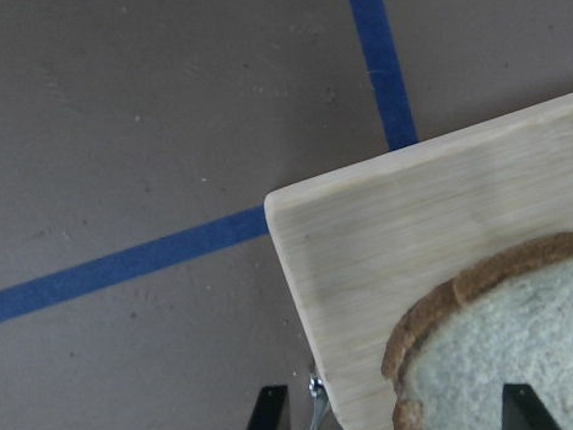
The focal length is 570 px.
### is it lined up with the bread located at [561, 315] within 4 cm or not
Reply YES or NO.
NO

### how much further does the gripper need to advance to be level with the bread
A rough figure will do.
Along where the gripper points, the separation between its tips and the bread is 2 cm.

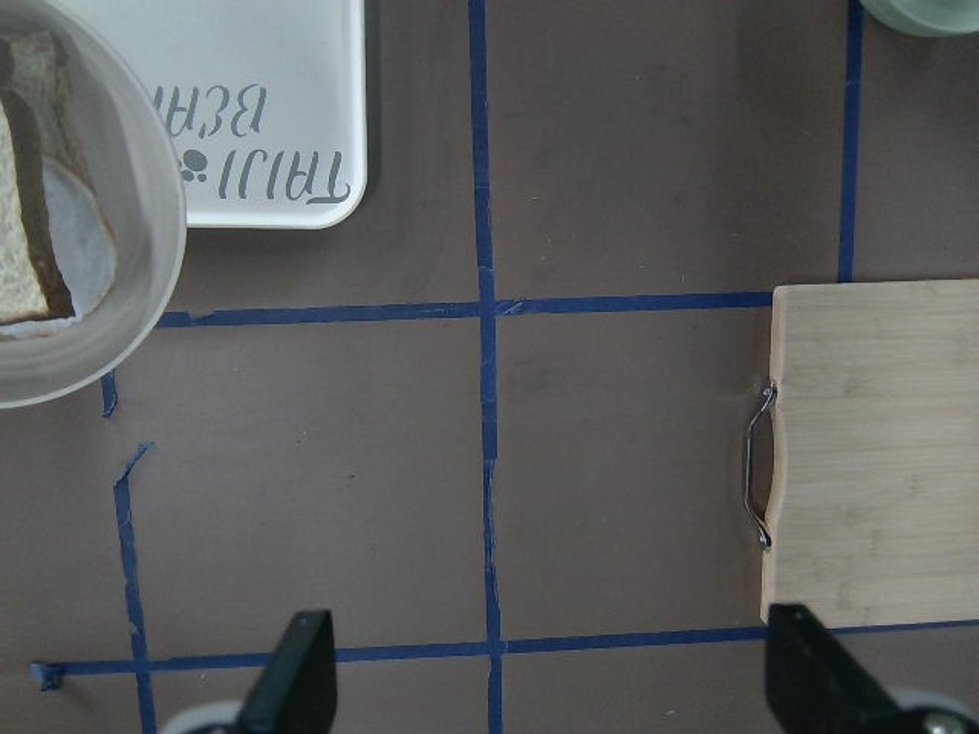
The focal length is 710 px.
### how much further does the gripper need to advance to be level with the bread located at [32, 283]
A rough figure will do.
Along where the gripper points, the separation between its tips and the bread located at [32, 283] is 13 cm.

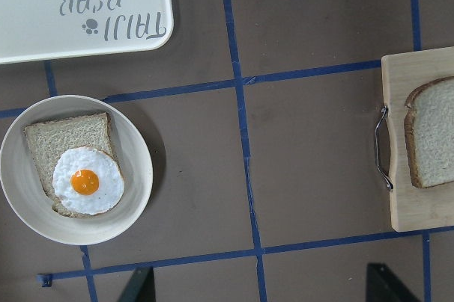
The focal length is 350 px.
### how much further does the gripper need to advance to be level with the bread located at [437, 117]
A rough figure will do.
Along where the gripper points, the separation between its tips and the bread located at [437, 117] is 29 cm.

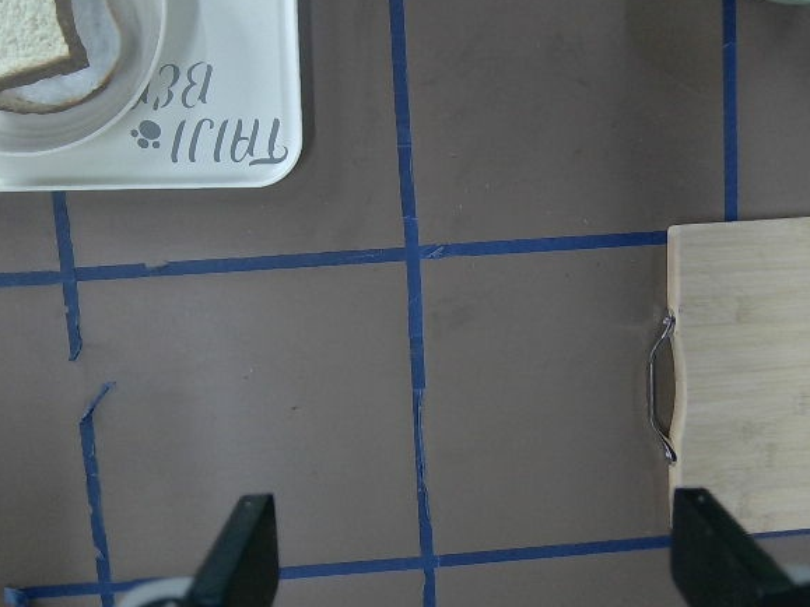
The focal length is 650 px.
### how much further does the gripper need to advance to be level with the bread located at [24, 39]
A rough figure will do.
Along where the gripper points, the separation between its tips and the bread located at [24, 39] is 25 cm.

